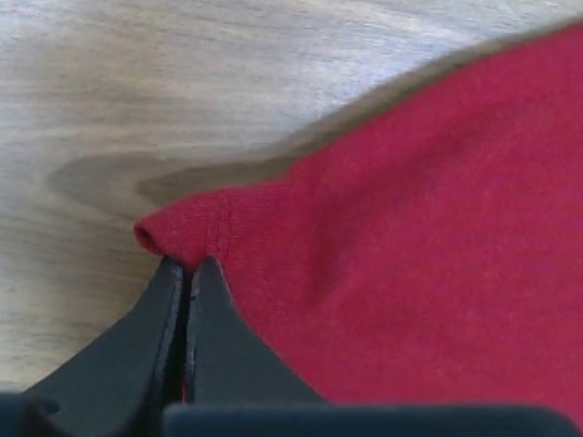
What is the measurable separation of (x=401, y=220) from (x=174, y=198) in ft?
0.21

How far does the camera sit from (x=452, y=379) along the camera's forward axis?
0.23 meters

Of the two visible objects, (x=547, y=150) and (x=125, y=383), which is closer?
(x=125, y=383)

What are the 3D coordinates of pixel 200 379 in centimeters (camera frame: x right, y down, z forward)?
(-1.1, 1.9, 8.5)

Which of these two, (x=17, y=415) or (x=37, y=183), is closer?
(x=17, y=415)

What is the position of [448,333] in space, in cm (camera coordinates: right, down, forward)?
(4.7, 3.4, 22.3)

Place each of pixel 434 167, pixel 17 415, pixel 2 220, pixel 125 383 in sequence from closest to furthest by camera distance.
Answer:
1. pixel 17 415
2. pixel 125 383
3. pixel 2 220
4. pixel 434 167

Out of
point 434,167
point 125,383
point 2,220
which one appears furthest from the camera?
point 434,167

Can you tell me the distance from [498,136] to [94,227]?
0.12 metres

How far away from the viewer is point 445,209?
0.21 metres

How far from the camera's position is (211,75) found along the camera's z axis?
19.1 centimetres

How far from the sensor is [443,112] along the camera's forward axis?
0.673 feet

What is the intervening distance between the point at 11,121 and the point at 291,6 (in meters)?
0.08

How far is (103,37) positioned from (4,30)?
0.03 meters

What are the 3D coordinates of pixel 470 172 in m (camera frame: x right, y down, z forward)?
(0.051, -0.013, 0.211)

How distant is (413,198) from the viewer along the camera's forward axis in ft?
0.68

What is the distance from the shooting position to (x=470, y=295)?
0.727 feet

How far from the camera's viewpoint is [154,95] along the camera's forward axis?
0.19 m

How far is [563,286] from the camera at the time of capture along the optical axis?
232 millimetres

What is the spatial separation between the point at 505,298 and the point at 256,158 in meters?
0.09

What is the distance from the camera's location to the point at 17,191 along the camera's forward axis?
18.3cm

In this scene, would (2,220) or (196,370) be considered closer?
(196,370)

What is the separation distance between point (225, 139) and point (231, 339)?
10.5 cm
